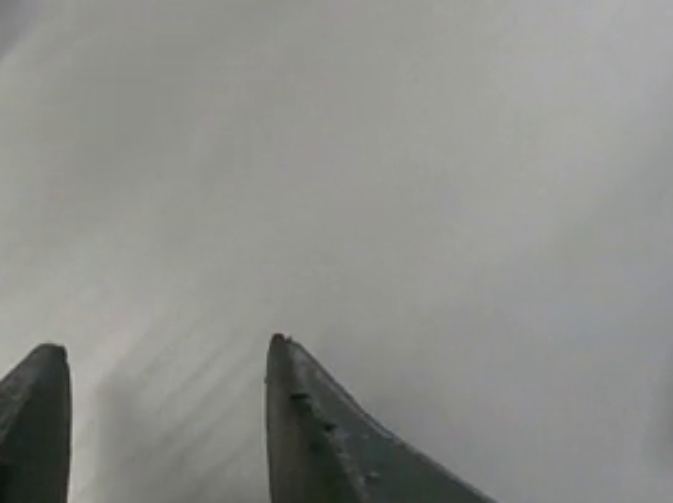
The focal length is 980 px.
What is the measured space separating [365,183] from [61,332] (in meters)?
0.063

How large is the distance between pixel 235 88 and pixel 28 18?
0.044 metres

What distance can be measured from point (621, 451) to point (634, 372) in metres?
0.014

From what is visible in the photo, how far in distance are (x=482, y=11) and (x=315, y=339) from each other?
0.072 metres

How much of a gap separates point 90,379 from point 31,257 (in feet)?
0.084

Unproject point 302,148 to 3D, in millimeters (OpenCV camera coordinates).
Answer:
(-7, -20, 185)

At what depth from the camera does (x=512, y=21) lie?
19.4 cm

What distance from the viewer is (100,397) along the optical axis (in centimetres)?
17.2

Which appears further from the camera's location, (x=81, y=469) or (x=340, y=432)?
(x=81, y=469)

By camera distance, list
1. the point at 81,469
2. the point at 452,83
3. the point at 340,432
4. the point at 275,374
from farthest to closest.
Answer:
the point at 452,83
the point at 81,469
the point at 275,374
the point at 340,432

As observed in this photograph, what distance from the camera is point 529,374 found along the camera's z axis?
179 millimetres

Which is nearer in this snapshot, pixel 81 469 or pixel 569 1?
pixel 81 469

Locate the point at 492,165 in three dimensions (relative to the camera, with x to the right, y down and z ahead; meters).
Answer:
(0.028, -0.016, 0.187)

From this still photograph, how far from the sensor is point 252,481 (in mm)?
171

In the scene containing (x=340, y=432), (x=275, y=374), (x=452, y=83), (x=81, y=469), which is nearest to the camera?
(x=340, y=432)

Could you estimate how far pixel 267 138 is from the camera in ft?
0.607

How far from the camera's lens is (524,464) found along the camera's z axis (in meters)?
0.176

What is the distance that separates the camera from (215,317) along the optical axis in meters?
0.177

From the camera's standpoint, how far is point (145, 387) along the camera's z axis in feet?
0.568

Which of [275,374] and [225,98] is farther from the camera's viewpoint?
[225,98]

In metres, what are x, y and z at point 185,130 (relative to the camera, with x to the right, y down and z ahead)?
(-0.029, -0.023, 0.184)

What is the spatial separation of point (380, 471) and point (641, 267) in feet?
0.337

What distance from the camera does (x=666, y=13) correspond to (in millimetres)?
196
